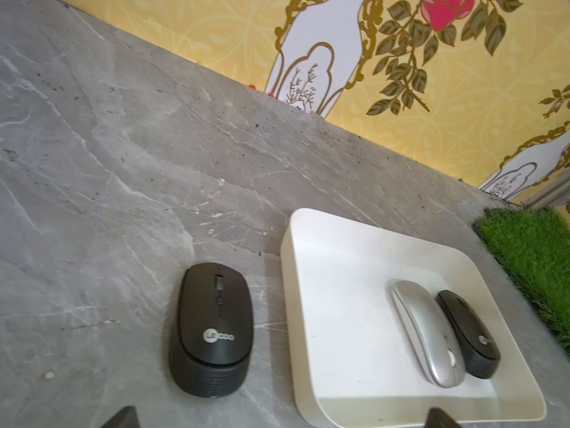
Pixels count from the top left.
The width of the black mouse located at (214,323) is 0.055 m.
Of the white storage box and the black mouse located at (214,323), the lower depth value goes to the black mouse.
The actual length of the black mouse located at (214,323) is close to 0.095 m.
